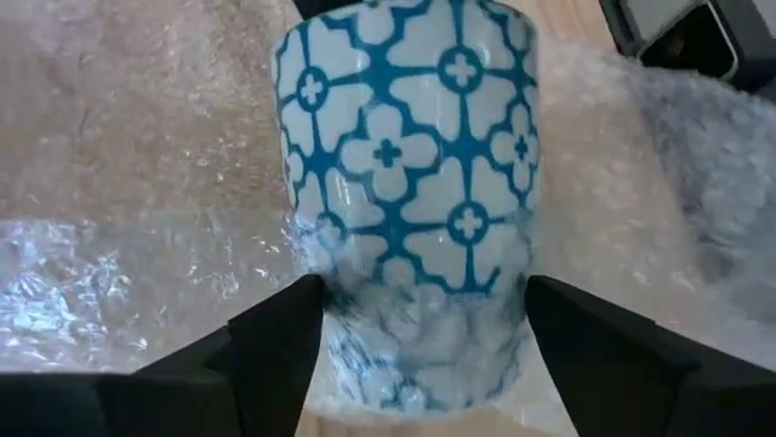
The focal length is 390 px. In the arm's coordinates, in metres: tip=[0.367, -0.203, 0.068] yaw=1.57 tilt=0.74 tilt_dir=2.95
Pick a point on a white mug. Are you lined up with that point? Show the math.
White mug: at (408, 158)
Spot straight below the gripper: (427, 290)
Gap right in the image ≈ -0.011 m
Gap up in the image ≈ 0.025 m
Image right, in the arm's axes = (cos(yaw), sin(yaw)) = (cos(1.57), sin(1.57)) = (0.001, 1.000)
Image up, in the arm's axes = (-sin(yaw), cos(yaw)) = (-1.000, 0.001)
Move = gap right × image right + gap up × image up = -0.011 × (0.001, 1.000) + 0.025 × (-1.000, 0.001) = (-0.025, -0.011) m
Goal = tip + move = (0.367, -0.203) + (-0.025, -0.011) = (0.342, -0.214) m
Length of the move = √((-0.025)² + (-0.011)²) = 0.027 m
Lined up (within 0.02 m)? 0.027 ≥ 0.02, so no
